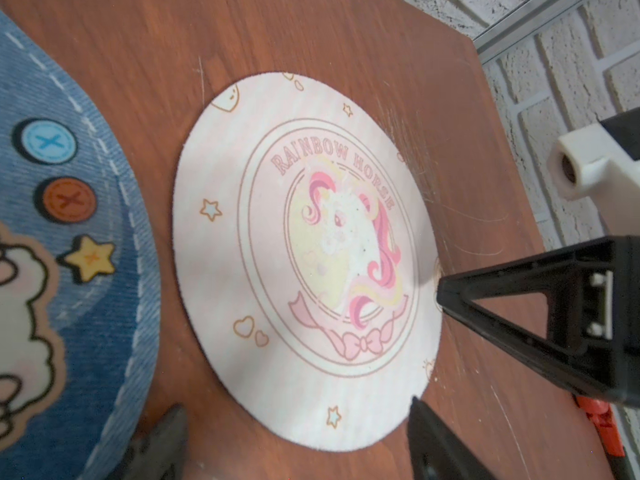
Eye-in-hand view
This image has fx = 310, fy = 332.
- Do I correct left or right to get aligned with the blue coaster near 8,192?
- left
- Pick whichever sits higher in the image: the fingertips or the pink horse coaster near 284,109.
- the pink horse coaster near 284,109
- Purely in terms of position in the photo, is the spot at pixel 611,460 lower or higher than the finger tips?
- lower
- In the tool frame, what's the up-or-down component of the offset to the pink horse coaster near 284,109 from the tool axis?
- up 6.9 cm
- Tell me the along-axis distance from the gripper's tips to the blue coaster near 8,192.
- 2.1 cm
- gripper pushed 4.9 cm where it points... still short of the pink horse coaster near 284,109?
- yes
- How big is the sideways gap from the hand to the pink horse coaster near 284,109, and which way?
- left 0.8 cm
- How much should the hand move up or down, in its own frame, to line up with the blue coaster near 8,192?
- up 5.9 cm
